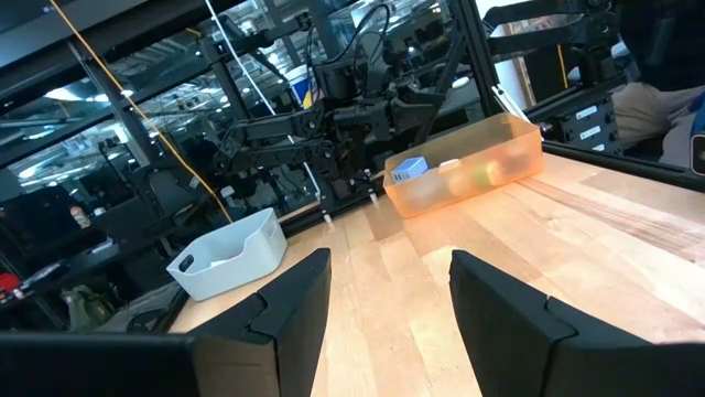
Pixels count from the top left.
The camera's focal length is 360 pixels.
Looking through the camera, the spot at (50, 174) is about 3.14 m away.
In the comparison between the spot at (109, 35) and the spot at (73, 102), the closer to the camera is the spot at (109, 35).
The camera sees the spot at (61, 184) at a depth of 3.17 m.
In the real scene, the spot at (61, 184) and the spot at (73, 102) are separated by 0.75 m, point to point.
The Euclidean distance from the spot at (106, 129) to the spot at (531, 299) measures 3.85 m.
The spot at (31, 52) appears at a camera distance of 2.50 m.
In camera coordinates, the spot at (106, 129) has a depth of 3.12 m.
